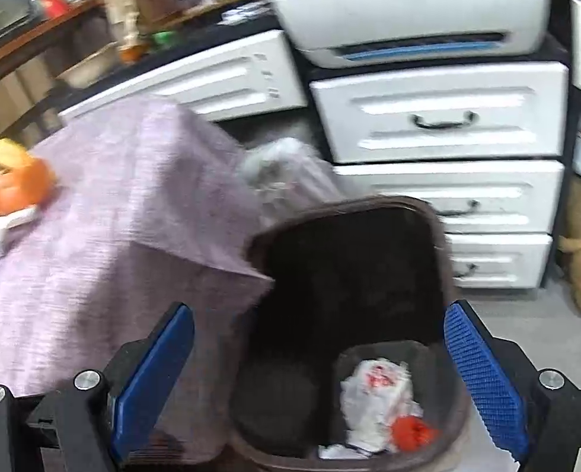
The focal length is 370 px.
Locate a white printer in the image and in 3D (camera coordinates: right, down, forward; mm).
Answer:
[415,5], at (163, -309, 399)

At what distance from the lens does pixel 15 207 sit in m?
0.29

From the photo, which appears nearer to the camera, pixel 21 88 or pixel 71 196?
pixel 71 196

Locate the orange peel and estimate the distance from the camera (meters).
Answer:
(15, 183), 0.274 meters

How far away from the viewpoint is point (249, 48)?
0.57 m

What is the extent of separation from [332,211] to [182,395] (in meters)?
0.27

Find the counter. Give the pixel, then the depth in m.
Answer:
(95, 254), 0.210 m

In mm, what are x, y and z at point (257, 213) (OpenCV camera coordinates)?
(-34, -23, 373)

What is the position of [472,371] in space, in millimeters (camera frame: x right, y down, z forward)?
(49, 39, 87)

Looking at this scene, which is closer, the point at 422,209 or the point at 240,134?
the point at 422,209

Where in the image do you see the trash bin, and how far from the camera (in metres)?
[356,242], 0.452 metres

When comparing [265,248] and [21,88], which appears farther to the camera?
[21,88]

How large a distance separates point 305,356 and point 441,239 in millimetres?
290

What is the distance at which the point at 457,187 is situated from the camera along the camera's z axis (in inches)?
24.35

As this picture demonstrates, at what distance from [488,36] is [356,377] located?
21.46 inches

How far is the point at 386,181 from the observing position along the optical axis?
67.0cm

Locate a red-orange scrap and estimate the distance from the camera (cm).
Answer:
(412,432), 39.7 cm

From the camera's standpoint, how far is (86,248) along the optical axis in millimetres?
220

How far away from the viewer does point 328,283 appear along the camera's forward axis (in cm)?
50.2

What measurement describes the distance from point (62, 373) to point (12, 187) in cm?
21.7

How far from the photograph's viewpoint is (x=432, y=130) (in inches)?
22.43

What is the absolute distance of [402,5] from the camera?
0.41 metres
